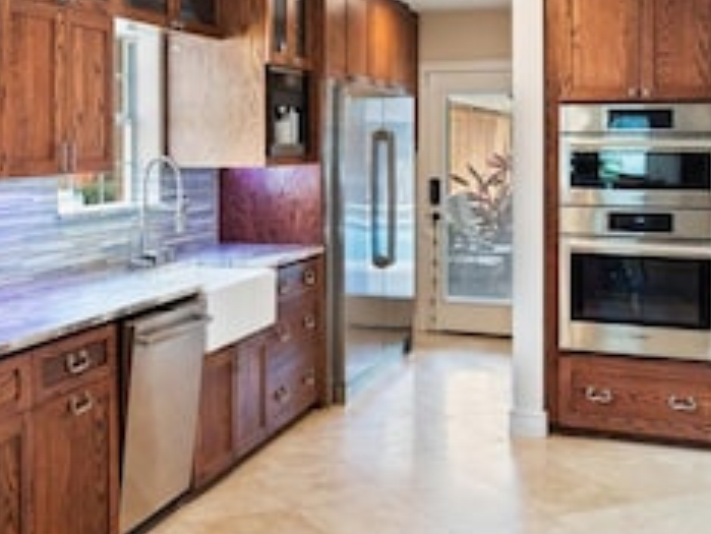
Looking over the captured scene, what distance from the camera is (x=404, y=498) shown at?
430 cm

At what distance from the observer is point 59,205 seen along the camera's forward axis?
4.19 m

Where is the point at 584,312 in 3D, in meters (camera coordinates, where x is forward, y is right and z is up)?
(5.18, 1.10, -0.21)

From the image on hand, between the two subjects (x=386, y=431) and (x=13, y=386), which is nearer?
(x=13, y=386)

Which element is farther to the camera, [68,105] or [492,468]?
[492,468]

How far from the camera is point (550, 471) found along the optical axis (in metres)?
4.72

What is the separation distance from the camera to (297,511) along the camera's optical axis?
4.13 meters

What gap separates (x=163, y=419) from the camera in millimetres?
3775

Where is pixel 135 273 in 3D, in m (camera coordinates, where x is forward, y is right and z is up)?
(4.45, -0.98, -0.02)

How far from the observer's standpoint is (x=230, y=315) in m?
4.25

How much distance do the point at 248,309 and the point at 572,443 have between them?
1785mm

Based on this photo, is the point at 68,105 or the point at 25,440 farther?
the point at 68,105

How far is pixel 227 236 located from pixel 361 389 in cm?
120

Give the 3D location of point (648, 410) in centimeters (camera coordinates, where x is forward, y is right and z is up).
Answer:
(517, 139, -67)

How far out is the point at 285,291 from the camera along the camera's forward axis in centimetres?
505

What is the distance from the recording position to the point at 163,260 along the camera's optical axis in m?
4.85

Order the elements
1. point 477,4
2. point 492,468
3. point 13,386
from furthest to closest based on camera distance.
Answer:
point 477,4
point 492,468
point 13,386

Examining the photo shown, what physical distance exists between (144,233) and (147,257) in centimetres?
22

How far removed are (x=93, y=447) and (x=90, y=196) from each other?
57.9 inches

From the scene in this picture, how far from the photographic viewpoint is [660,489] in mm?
4527

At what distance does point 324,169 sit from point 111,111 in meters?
1.77

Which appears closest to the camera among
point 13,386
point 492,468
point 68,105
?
point 13,386

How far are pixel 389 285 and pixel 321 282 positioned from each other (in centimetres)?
91
